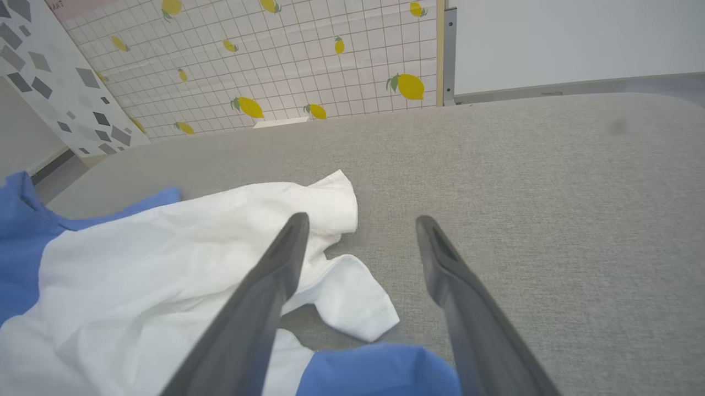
<question>What's the camera depth reading for the spot at pixel <356, 133>?
A: 398 mm
B: 1363 mm
C: 737 mm
D: 215 mm</question>
<answer>A</answer>
<question>Please estimate how far the spot at pixel <179, 69> lies from the spot at pixel <215, 334>.
A: 346 mm
B: 2106 mm
C: 1154 mm
D: 632 mm</question>
<answer>C</answer>
<question>Estimate the distance between the camera and the spot at pixel <611, 214>.
A: 109 mm
B: 224 mm</question>
<answer>B</answer>
<question>Work out how far the spot at pixel <611, 214> is from the spot at pixel <613, 259>.
A: 30 mm
B: 48 mm
C: 76 mm</question>
<answer>B</answer>
<question>Estimate how far from the lens the spot at pixel <179, 69> is.
A: 1480 mm
B: 936 mm</question>
<answer>B</answer>
